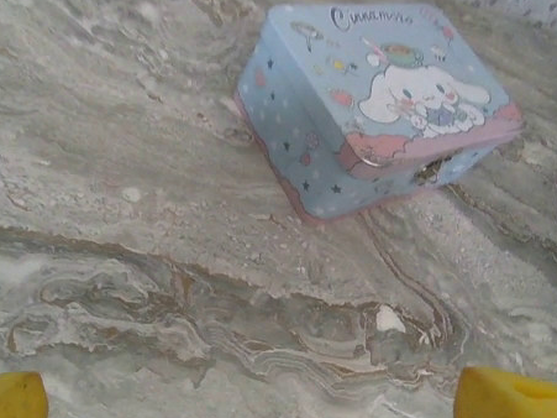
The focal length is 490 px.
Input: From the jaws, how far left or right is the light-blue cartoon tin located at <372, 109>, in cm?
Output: Approximately 7.5 centimetres right.
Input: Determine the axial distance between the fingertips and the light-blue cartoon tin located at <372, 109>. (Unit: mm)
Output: It's 223 millimetres.
